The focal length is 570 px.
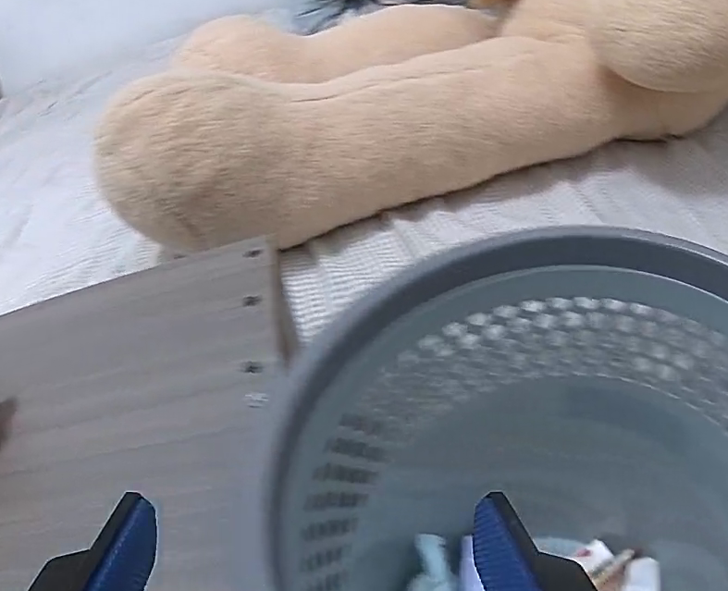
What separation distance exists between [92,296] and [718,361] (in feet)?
1.213

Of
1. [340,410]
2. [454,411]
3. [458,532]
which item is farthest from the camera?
[458,532]

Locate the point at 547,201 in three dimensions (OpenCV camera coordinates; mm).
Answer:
(178, -95, 529)

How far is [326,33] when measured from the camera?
73.3 centimetres

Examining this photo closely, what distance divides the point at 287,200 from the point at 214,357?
0.213m

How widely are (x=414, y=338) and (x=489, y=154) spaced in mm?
304

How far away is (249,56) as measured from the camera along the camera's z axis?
0.645 metres

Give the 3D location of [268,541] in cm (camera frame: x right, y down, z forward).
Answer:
(-3.0, 7.8, 16.7)

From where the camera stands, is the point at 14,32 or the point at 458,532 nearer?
the point at 458,532

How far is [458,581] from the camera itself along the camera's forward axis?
34.7cm

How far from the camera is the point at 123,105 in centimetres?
40.8

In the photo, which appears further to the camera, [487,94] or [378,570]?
[487,94]

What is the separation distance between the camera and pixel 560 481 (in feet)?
1.160

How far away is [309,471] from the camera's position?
0.215 meters

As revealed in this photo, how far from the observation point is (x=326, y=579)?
0.691 ft

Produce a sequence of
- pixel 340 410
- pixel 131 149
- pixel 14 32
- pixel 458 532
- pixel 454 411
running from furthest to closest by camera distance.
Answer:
pixel 14 32
pixel 131 149
pixel 458 532
pixel 454 411
pixel 340 410

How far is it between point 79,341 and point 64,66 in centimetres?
168.0

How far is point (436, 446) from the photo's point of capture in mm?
306

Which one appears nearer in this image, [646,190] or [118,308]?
[118,308]

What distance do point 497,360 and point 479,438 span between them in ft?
0.181

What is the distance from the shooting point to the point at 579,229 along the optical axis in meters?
0.263

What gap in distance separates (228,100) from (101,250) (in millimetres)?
271

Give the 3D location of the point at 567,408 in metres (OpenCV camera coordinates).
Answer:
(0.122, 0.064, 0.317)
